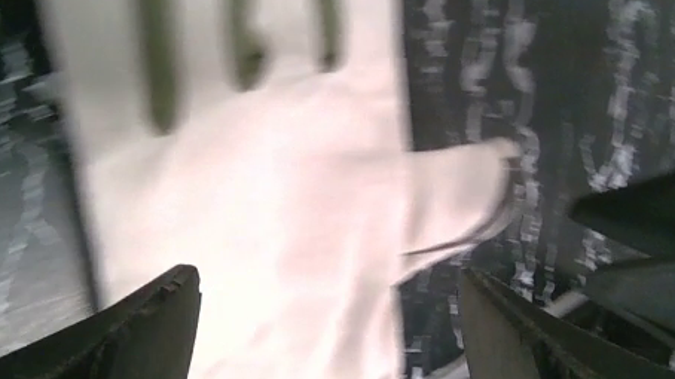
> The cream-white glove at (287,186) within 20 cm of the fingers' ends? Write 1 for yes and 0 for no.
1
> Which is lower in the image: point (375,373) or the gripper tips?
point (375,373)
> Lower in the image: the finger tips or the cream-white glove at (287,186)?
the finger tips
